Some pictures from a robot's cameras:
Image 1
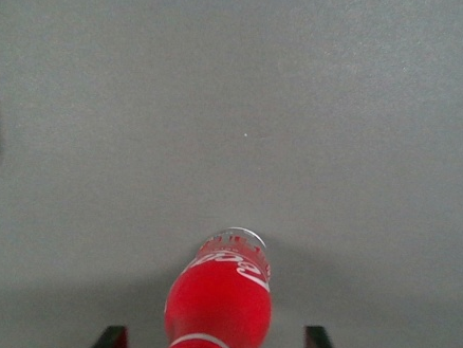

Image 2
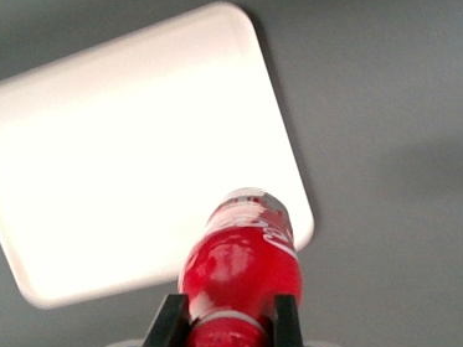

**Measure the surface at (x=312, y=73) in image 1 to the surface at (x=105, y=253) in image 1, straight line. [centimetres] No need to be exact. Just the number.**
20

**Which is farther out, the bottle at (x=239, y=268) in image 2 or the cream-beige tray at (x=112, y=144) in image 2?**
cream-beige tray

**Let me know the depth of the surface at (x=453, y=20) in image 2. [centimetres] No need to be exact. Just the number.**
43

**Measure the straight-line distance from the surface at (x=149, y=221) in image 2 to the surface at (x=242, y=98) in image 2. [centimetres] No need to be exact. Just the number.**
17

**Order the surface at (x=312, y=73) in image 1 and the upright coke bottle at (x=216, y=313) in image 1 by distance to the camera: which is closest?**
upright coke bottle at (x=216, y=313) in image 1

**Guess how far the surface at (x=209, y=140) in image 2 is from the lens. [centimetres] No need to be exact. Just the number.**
50

